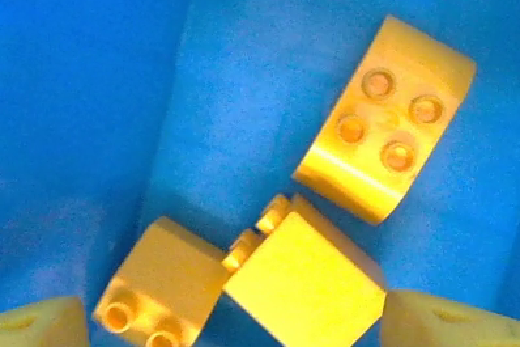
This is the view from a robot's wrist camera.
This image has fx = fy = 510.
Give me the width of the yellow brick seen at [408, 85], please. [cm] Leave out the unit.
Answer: 3.1
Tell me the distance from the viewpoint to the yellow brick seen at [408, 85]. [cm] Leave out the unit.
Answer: 15.2
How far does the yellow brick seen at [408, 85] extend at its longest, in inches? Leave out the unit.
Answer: 2.3
